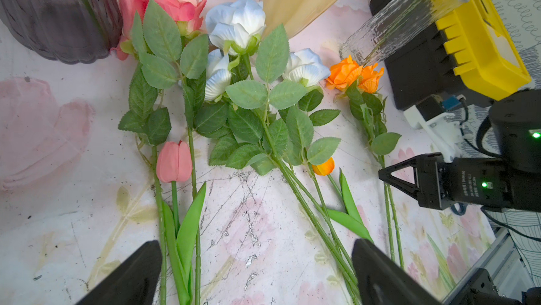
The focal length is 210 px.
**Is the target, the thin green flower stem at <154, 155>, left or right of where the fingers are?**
left

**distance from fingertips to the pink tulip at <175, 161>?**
~0.152 metres

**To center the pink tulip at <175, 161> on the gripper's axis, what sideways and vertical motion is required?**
left: 0.085 metres and down: 0.034 metres

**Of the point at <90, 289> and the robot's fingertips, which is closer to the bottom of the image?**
the point at <90, 289>

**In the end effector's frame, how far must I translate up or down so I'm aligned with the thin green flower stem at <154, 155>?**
down: 0.037 metres

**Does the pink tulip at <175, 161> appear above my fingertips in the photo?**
yes

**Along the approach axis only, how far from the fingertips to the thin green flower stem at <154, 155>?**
~0.136 metres

